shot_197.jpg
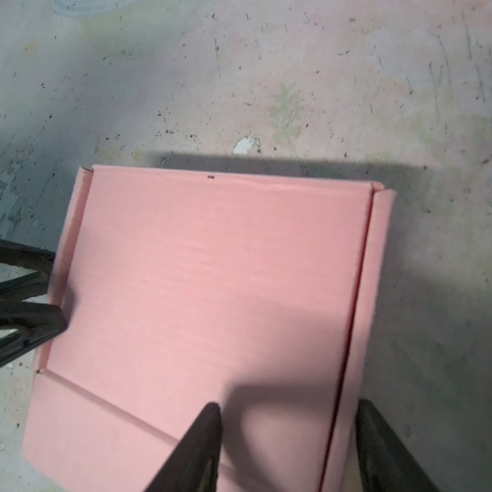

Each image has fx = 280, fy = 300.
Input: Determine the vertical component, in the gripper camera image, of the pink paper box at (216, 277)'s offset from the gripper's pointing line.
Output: Up by 3.2 centimeters.
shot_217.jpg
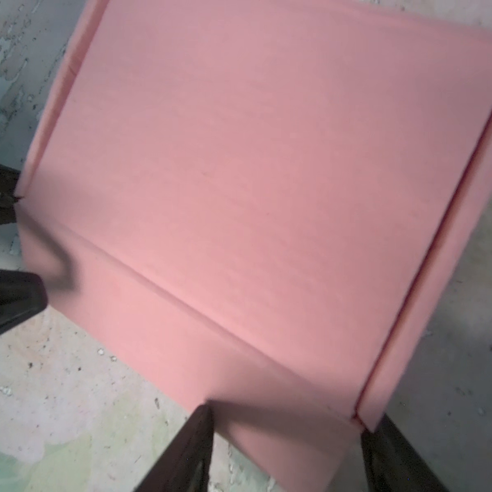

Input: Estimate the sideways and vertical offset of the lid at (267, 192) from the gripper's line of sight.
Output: Left by 0.4 centimeters and up by 6.6 centimeters.
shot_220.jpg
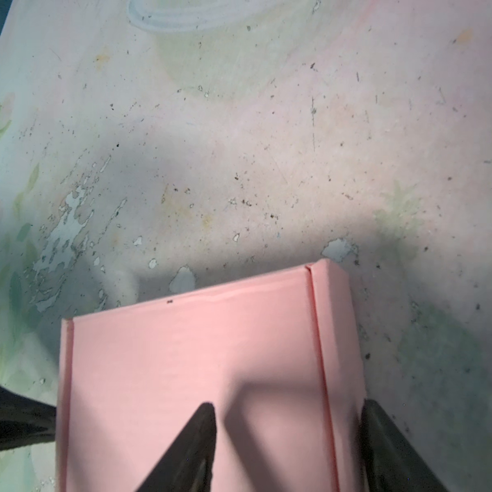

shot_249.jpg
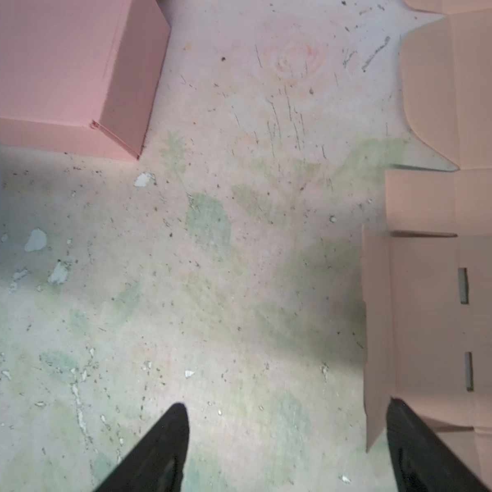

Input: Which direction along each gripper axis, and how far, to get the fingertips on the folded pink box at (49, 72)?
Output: Left by 15.5 centimeters, up by 10.7 centimeters and forward by 15.9 centimeters.
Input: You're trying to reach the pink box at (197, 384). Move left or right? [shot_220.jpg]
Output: Left.
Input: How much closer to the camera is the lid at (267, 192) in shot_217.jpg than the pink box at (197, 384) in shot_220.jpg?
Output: 2.7 centimeters.
